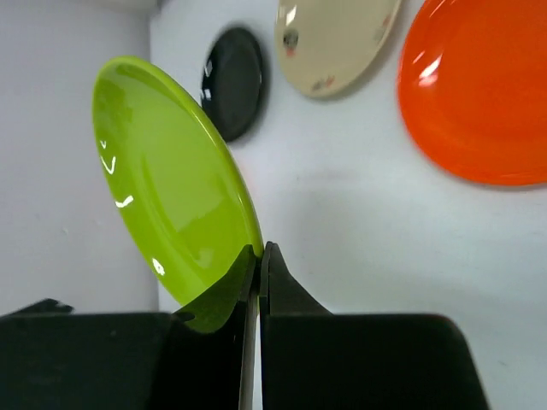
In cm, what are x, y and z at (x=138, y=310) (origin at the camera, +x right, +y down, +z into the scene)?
(-30.2, 22.8, 74.4)

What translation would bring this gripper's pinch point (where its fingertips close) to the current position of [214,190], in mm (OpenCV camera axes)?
(-26, -28, 24)

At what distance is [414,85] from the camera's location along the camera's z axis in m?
0.242

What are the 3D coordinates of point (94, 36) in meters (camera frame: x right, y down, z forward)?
(-0.367, -0.348, 0.678)

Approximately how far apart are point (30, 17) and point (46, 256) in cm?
44.4

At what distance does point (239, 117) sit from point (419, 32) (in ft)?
0.783

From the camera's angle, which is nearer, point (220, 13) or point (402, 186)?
point (402, 186)

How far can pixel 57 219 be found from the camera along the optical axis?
25.51 inches

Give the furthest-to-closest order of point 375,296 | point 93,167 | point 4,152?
1. point 93,167
2. point 4,152
3. point 375,296

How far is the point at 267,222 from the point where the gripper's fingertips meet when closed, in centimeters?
25.9

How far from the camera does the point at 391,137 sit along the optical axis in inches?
10.73

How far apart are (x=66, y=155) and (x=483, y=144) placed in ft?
2.299

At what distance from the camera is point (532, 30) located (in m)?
0.193

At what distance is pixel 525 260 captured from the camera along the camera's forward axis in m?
0.206

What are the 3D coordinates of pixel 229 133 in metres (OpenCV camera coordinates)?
(-0.059, -0.096, 0.439)

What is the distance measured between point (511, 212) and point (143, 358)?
0.241 metres

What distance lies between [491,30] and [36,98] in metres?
0.720

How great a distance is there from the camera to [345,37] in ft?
0.975

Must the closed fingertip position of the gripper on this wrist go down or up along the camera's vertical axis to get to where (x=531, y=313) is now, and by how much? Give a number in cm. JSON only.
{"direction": "down", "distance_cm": 4.6}

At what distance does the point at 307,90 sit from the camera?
12.94 inches

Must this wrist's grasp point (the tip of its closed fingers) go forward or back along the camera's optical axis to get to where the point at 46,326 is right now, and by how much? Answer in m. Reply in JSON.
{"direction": "back", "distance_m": 0.116}

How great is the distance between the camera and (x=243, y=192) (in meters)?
0.130

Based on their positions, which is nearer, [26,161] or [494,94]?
[494,94]

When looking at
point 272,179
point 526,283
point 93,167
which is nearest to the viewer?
point 526,283

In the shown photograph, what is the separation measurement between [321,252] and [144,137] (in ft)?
0.676

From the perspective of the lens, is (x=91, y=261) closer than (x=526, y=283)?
No

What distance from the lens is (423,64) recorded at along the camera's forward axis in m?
0.238
